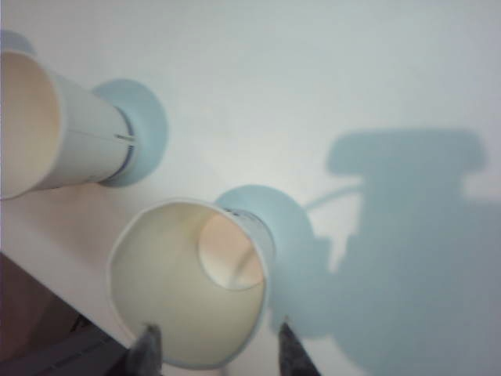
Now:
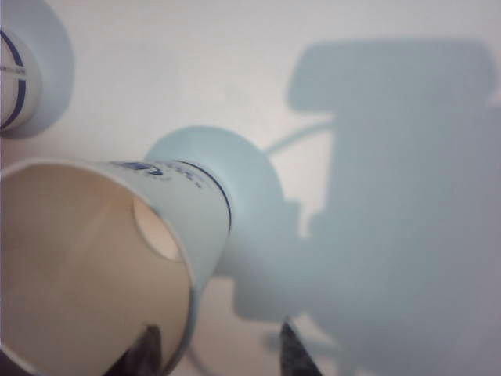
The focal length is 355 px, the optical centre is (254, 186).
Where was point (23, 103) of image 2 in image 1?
[129, 161]
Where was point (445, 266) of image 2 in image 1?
[441, 304]
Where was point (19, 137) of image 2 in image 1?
[117, 185]
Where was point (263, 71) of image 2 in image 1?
[305, 149]
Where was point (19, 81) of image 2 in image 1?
[129, 146]
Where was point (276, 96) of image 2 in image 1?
[314, 167]
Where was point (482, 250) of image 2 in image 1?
[470, 292]
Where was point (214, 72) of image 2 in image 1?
[270, 147]
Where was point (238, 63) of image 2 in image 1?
[287, 142]
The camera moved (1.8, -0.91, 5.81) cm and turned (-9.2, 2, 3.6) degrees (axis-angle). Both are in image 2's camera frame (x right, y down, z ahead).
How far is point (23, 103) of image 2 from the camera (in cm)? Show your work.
In image 1: (129, 161)
Lens distortion: small
Without the rotation = (129, 161) rotated by (9.2, -2, -3.6) degrees = (109, 111)
Disparity in x = 109 - 23 = 86 px
Pixels from centre = 109 - 254 = -145 px
Depth = (focal length × move right - pixels from centre × move ahead) / disparity = (355 × 1.8 - (-145) × 5.81) / 86 = (639 - (-842.45)) / 86 = 1481.45 / 86 = 17.2 cm
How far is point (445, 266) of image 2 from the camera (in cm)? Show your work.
In image 1: (441, 304)
Lens distortion: small
Without the rotation = (441, 304) rotated by (9.2, -2, -3.6) degrees = (424, 231)
Disparity in y = 231 - 266 = -35 px
Pixels from centre = 231 - 186 = 45 px
Depth = (focal length × move down - pixels from centre × move ahead) / disparity = (355 × (-0.91) - 45 × 5.81) / (-35) = (-323.05 - 261.45) / (-35) = -584.5 / (-35) = 16.7 cm
